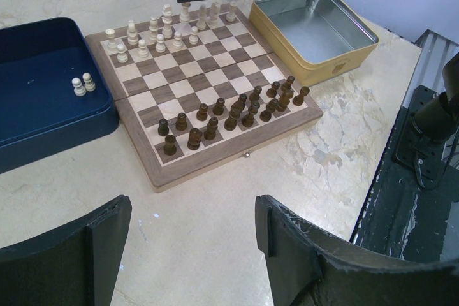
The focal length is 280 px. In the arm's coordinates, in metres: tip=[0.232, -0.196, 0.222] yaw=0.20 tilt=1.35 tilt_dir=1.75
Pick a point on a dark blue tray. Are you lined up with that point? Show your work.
Dark blue tray: pixel (18, 118)
Spot straight below the gripper: (183, 262)
Error right in the image ≈ -0.242 m
Error up in the image ≈ 0.183 m
Image right, in the arm's axes = (cos(yaw), sin(yaw)) = (cos(0.20), sin(0.20)) = (0.980, 0.199)
Image up, in the arm's axes = (-sin(yaw), cos(yaw)) = (-0.199, 0.980)
Move = error right × image right + error up × image up = -0.242 × (0.980, 0.199) + 0.183 × (-0.199, 0.980) = (-0.274, 0.131) m
Target = tip + move = (0.232, -0.196) + (-0.274, 0.131) = (-0.042, -0.065) m
Length of the move = √((-0.274)² + 0.131²) = 0.304 m
Lined up (within 0.02 m)? 0.304 ≥ 0.02, so no
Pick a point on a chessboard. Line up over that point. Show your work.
Chessboard: pixel (162, 83)
Spot straight below the gripper: (183, 262)
Error right in the image ≈ -0.046 m
Error up in the image ≈ 0.250 m
Image right, in the arm's axes = (cos(yaw), sin(yaw)) = (cos(0.20), sin(0.20)) = (0.980, 0.199)
Image up, in the arm's axes = (-sin(yaw), cos(yaw)) = (-0.199, 0.980)
Move = error right × image right + error up × image up = -0.046 × (0.980, 0.199) + 0.250 × (-0.199, 0.980) = (-0.095, 0.236) m
Target = tip + move = (0.232, -0.196) + (-0.095, 0.236) = (0.137, 0.040) m
Length of the move = √((-0.095)² + 0.236²) = 0.254 m
Already lined up (within 0.02 m)? 0.254 ≥ 0.02, so no
